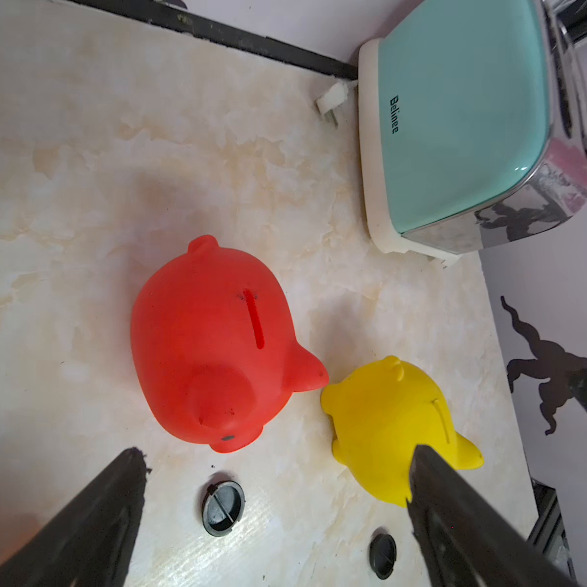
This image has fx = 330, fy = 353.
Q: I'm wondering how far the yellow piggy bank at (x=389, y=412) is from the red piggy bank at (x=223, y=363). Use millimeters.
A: 171 millimeters
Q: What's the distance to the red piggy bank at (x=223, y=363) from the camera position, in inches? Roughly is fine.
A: 7 inches
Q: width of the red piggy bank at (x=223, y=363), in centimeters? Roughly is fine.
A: 10 centimeters
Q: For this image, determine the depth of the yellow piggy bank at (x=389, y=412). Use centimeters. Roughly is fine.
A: 27 centimeters
